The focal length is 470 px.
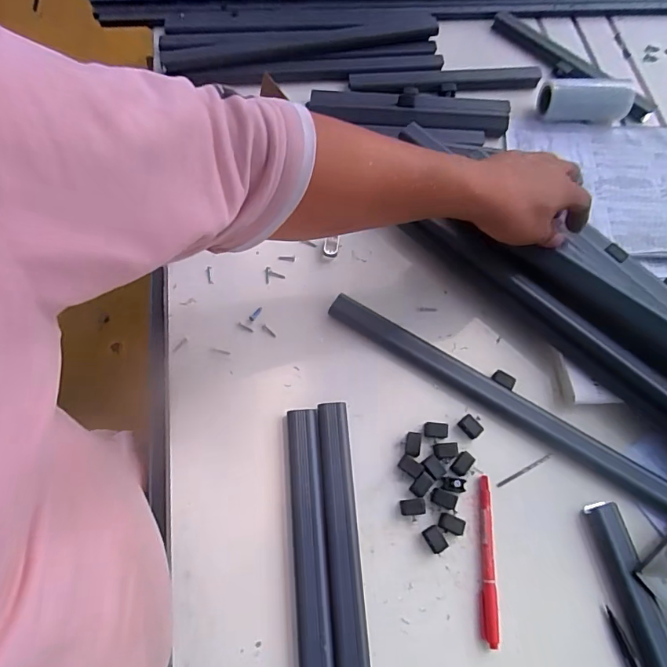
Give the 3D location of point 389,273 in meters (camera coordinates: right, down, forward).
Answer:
(0.064, -0.068, 0.530)

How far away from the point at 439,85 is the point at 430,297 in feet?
1.011

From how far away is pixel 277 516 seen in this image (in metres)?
0.446

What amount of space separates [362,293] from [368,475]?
0.198 metres

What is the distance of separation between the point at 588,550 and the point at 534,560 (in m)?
0.051

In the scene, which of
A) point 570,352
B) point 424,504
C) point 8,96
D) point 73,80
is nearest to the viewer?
point 8,96

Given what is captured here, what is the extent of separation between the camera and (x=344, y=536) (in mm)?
438

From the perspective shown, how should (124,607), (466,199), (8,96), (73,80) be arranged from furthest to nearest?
(466,199)
(124,607)
(73,80)
(8,96)

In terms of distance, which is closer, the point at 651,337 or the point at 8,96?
the point at 8,96

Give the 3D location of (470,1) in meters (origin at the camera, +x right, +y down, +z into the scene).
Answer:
(0.204, -0.496, 0.694)

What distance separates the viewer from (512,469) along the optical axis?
17.75 inches

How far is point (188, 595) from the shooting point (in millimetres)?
406

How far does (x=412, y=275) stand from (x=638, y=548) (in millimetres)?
337

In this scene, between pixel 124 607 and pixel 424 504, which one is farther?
pixel 424 504

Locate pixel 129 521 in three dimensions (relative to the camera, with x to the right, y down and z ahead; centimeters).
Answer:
(-15.7, 14.5, 36.0)

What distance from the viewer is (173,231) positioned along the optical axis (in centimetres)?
27.7

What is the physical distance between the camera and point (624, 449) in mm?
457

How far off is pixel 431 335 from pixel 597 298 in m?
0.165

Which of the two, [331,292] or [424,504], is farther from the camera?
[331,292]

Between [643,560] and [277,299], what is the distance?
42.4 cm

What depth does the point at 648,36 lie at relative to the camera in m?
0.679

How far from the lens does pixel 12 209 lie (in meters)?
0.205

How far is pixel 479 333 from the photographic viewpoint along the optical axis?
50.6 centimetres
